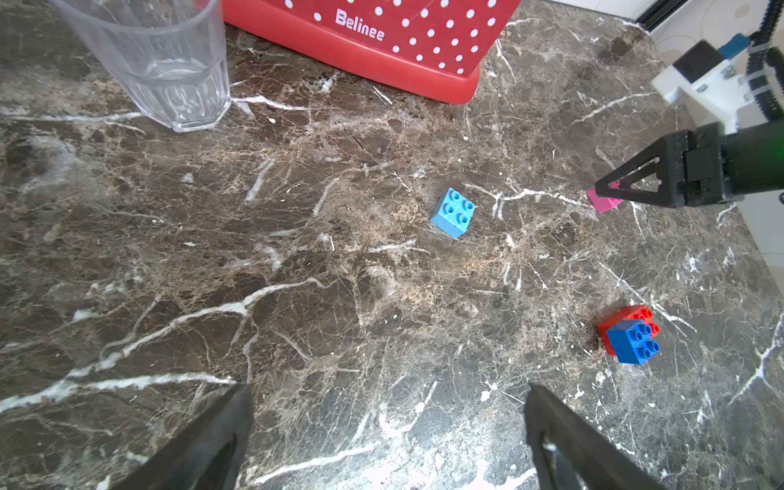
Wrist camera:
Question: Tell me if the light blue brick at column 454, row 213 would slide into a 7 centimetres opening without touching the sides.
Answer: yes

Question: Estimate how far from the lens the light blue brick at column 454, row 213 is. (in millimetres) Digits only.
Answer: 262

